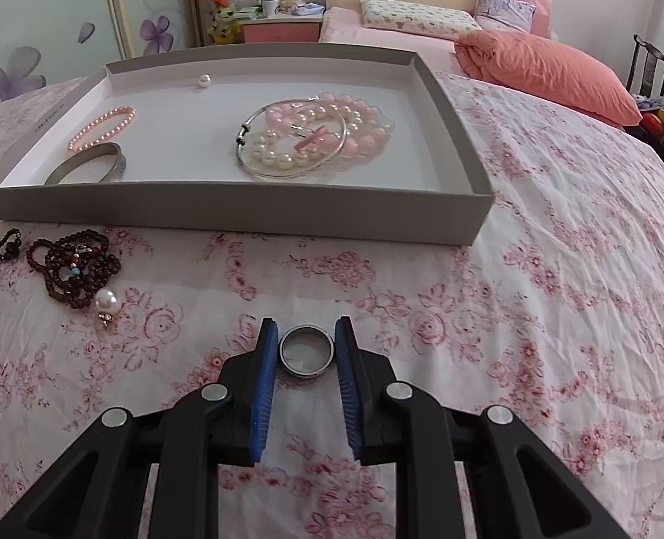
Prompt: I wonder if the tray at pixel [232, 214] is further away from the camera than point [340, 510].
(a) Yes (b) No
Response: (a) Yes

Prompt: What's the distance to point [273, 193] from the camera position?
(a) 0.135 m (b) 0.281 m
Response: (a) 0.135 m

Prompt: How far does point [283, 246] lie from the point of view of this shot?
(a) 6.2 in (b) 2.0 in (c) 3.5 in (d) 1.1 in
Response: (a) 6.2 in

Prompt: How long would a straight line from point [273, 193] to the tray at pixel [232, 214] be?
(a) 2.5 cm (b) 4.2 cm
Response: (a) 2.5 cm

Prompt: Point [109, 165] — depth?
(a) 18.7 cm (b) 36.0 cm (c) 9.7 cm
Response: (a) 18.7 cm

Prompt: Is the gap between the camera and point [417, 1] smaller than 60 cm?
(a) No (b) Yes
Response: (a) No

